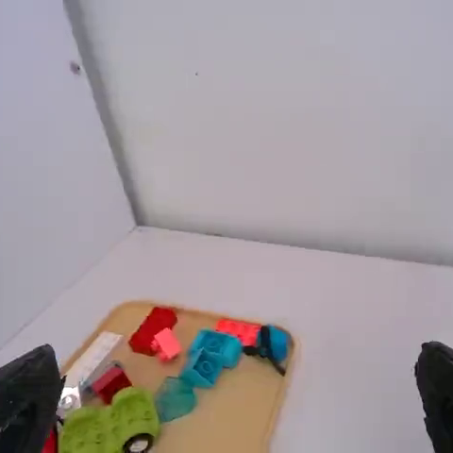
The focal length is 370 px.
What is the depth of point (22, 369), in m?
0.079
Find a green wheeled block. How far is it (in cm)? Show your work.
Location: (108, 427)
Edge pixels: (65, 419), (159, 419)
Span in the image = 159 − 65 = 94 px
Physical span ≈ 9.5 cm
Distance from the camera = focal length × physical span / span in the image = 370 × 9.5 / 94 = 37.4 cm
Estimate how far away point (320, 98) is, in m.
0.504
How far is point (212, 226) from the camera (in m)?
0.704
